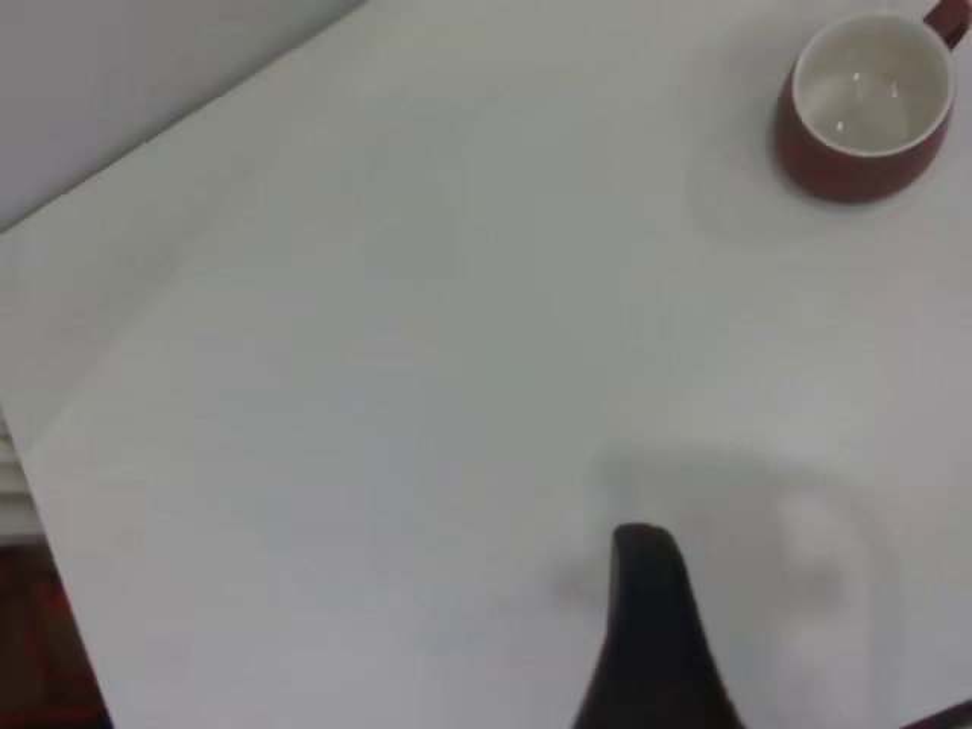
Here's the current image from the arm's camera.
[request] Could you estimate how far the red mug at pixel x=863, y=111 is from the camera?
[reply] The distance between the lens and the red mug at pixel x=863, y=111 is 56.5 cm.
